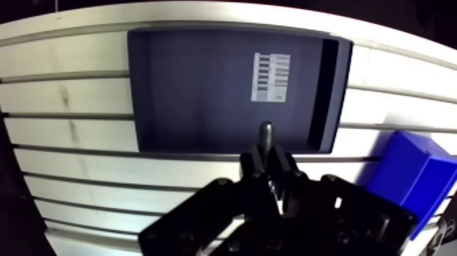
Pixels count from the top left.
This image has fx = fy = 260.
For the white printed label, the width is 1.4 inches.
The distance between the lens and the dark tray is 10.2 inches.
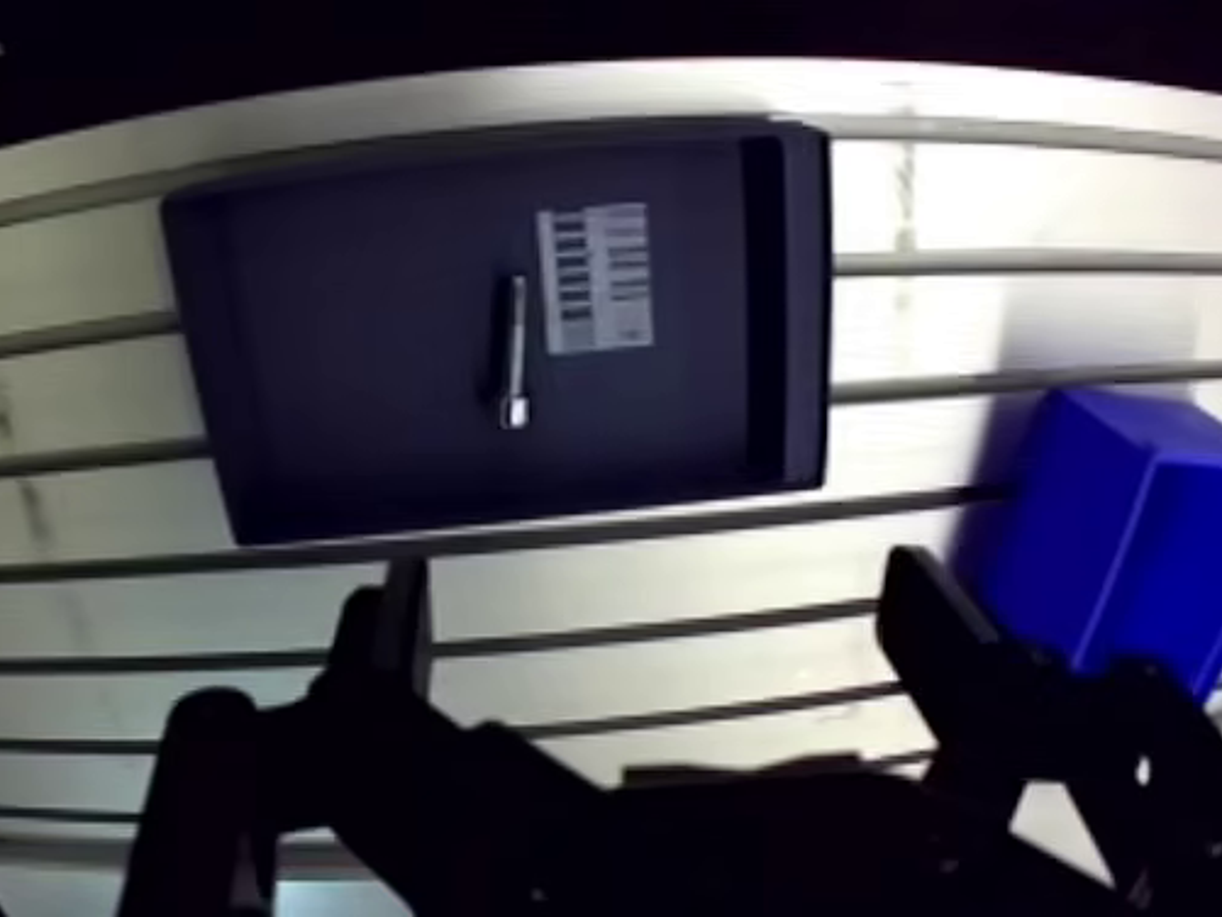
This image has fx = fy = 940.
The distance between the lens and the white printed label is 12.1 inches.
